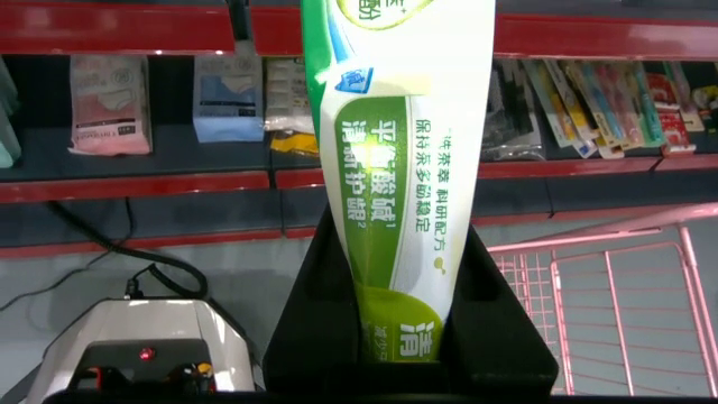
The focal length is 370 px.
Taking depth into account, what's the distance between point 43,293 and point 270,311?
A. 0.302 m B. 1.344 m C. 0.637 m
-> C. 0.637 m
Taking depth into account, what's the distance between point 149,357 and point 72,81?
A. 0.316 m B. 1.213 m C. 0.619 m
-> C. 0.619 m
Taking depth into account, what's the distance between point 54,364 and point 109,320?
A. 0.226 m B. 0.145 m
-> B. 0.145 m
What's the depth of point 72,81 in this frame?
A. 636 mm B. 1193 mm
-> A. 636 mm
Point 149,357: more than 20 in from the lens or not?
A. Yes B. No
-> A. Yes
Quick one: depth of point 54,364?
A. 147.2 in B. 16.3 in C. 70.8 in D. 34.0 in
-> D. 34.0 in
